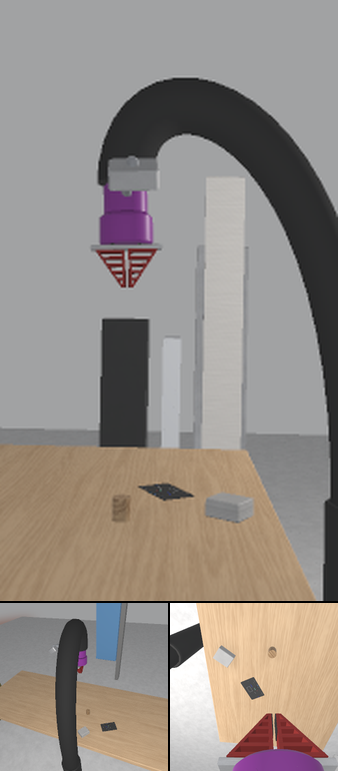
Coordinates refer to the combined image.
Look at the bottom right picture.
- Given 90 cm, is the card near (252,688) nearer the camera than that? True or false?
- True.
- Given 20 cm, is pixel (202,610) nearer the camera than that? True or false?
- False.
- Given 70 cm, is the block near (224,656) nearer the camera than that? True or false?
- True.
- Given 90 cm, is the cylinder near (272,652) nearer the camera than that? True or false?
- True.
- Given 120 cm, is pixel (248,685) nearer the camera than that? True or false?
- True.
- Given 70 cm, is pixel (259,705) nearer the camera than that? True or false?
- True.
